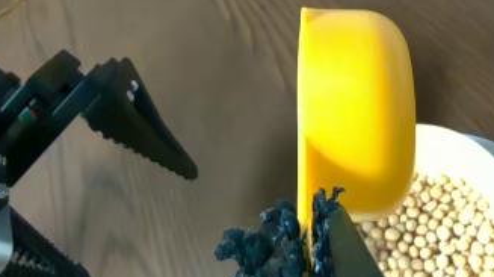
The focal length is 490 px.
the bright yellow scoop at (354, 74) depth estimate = 114mm
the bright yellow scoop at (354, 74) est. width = 28mm
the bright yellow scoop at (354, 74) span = 52mm
